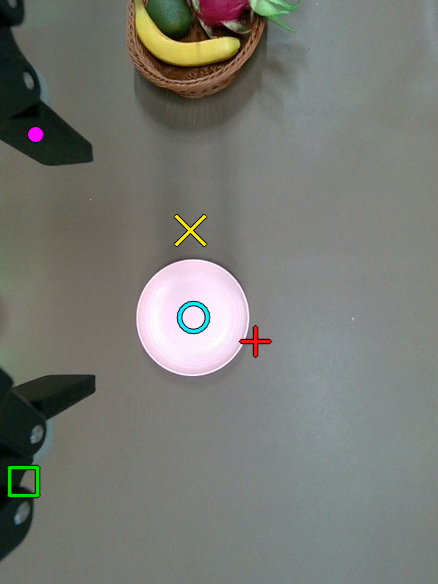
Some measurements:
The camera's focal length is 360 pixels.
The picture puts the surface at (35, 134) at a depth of 5 in.
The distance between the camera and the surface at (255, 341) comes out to 24 in.
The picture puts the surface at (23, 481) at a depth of 26 in.
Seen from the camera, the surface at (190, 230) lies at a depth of 25 in.
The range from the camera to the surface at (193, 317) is 24 in.
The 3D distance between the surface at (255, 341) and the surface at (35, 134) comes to 20 in.
